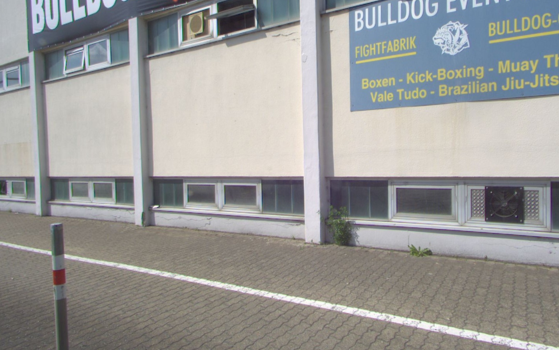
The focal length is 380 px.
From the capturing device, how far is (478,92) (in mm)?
4603

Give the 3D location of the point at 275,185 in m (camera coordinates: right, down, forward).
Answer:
(-0.05, 0.17, 6.54)

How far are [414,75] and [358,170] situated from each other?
151cm

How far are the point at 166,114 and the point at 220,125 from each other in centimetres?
151

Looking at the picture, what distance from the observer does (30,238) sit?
25.2 ft

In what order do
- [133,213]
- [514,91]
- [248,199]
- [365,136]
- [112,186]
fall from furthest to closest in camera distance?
[112,186] > [133,213] > [248,199] > [365,136] > [514,91]

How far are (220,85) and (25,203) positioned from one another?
8.08 metres

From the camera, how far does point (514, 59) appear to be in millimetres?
4379

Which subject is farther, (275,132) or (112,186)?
(112,186)

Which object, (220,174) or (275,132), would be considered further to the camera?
(220,174)

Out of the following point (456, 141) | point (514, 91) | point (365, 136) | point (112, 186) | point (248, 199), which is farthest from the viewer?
point (112, 186)

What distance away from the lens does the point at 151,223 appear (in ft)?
27.7

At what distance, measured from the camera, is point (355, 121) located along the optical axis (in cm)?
562

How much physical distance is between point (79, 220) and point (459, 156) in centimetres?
876

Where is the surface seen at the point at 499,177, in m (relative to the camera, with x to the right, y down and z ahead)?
(2.73, 0.04, 4.55)

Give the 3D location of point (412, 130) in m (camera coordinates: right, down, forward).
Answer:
(1.84, -0.60, 5.17)

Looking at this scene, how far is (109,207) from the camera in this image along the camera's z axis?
9.33m

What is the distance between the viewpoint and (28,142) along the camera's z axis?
37.6ft

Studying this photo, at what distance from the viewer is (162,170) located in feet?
27.0

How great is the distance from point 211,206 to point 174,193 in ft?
3.46

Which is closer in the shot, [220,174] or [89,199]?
[220,174]

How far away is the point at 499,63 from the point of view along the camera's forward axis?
4.47 meters

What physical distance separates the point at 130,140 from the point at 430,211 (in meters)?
6.61
